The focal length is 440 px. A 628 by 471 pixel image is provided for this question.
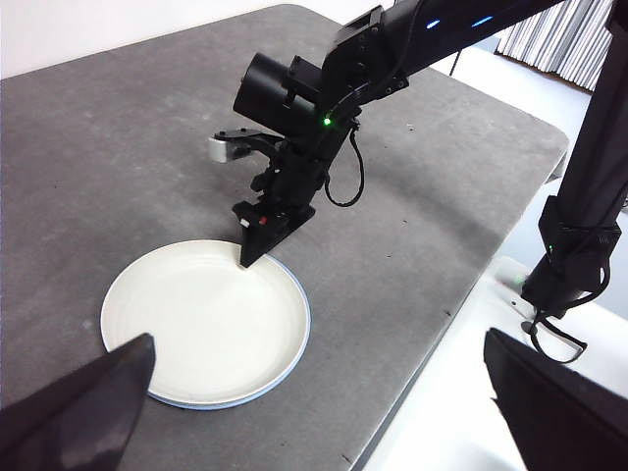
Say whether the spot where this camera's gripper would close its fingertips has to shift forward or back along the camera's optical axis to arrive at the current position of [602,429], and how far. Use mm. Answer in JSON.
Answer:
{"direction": "back", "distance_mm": 47}

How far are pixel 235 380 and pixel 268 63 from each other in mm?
305

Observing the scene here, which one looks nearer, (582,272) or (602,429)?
(602,429)

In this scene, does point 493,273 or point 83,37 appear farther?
point 83,37

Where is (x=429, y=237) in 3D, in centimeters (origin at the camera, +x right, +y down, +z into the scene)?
(15.4, 0.3, 63.5)

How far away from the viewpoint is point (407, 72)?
38.3 centimetres

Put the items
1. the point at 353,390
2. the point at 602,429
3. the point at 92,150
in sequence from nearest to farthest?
the point at 602,429
the point at 353,390
the point at 92,150

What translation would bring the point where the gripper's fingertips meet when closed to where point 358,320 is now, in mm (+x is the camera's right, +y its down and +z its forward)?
(42, 68, 393)

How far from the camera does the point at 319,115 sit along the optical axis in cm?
42.2

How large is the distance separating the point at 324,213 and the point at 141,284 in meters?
0.26

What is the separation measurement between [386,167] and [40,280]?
50.9cm

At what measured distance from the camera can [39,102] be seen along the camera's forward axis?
0.70 metres

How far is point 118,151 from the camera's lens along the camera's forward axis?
0.65m

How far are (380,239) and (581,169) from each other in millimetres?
253

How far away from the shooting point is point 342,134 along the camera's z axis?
44.7 cm

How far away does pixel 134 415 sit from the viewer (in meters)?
0.11

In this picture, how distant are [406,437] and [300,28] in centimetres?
94.2

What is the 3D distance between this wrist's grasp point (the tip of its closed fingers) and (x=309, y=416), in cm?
33.9

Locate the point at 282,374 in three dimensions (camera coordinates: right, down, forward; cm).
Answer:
(-3.9, 13.6, 43.8)

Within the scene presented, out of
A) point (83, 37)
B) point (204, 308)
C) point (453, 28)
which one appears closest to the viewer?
point (453, 28)

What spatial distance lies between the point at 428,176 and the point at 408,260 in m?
0.20

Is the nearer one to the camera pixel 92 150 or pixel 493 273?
pixel 493 273

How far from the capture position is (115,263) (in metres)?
0.52

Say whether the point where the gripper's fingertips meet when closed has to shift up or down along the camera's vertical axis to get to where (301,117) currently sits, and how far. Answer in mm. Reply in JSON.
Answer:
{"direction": "up", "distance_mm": 143}

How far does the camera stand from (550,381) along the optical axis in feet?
0.30

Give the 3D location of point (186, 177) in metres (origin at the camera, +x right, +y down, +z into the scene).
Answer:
(-0.192, -0.085, 0.638)

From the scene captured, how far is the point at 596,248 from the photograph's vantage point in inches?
18.85
